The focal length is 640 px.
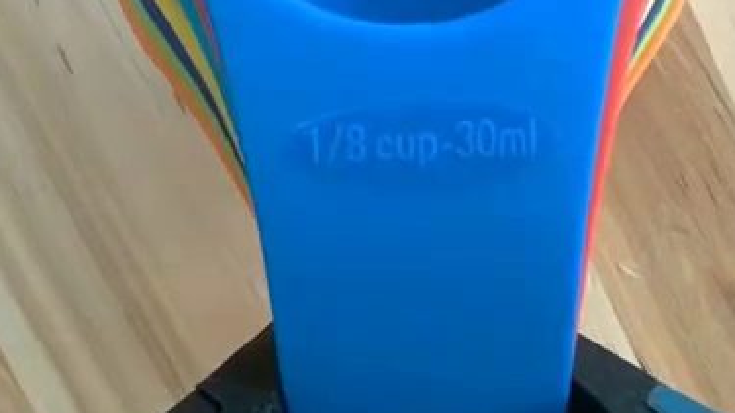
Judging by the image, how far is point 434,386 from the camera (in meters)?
0.075

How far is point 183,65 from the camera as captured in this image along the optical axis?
0.081 metres

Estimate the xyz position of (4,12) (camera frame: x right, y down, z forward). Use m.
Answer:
(-0.082, -0.044, 0.141)

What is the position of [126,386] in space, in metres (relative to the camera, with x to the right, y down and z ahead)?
(-0.056, 0.042, 0.145)

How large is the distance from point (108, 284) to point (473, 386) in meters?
0.100

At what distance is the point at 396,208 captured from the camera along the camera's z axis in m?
0.069

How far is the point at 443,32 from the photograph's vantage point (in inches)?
2.56

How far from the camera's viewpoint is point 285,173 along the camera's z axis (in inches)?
2.67

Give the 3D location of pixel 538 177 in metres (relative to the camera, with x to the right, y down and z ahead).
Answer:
(0.018, -0.003, 0.068)

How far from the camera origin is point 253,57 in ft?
0.215

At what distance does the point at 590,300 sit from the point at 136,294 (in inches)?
4.12

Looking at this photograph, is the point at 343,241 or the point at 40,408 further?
the point at 40,408

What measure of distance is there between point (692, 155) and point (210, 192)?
4.32 inches

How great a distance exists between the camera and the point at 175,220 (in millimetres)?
144

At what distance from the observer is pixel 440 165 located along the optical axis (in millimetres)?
68

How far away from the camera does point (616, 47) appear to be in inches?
2.74

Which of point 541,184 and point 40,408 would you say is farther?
point 40,408

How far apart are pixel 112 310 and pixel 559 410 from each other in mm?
108

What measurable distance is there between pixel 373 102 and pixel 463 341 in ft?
0.096

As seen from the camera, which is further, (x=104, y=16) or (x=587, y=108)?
(x=104, y=16)

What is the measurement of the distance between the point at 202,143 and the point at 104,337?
0.166 ft
